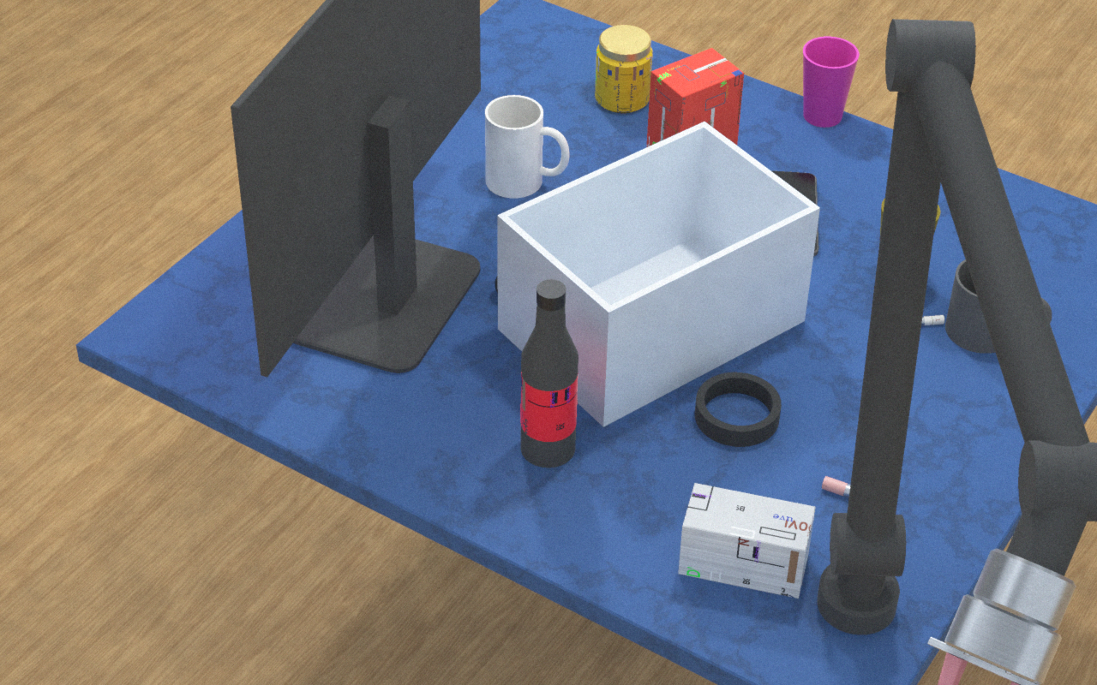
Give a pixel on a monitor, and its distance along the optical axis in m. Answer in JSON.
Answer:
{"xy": [354, 179], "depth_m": 2.188}

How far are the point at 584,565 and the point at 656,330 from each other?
27.8cm

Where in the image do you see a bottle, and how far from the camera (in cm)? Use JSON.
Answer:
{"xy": [549, 383], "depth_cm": 210.2}

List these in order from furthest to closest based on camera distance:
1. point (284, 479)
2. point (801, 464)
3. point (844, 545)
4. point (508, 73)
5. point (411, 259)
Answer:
point (284, 479), point (508, 73), point (411, 259), point (801, 464), point (844, 545)

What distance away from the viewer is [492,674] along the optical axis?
2.76 meters

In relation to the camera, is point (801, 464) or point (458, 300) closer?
point (801, 464)

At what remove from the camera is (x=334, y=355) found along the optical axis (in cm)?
231.1

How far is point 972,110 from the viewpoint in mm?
1672

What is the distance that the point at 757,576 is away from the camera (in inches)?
80.69

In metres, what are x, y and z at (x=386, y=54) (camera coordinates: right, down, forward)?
(-0.175, -0.311, 2.178)

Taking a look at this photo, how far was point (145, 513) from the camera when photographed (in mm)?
2966

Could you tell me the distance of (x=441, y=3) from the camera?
2.29 meters

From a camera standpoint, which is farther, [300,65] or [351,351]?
[351,351]

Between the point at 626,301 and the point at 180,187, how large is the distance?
159.7 cm

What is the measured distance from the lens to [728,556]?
204.1cm

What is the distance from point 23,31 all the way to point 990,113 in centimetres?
184.4

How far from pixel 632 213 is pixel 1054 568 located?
3.106 ft

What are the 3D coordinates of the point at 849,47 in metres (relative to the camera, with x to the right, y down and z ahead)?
(0.391, -0.383, 2.620)

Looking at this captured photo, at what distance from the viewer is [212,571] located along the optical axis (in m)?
2.88
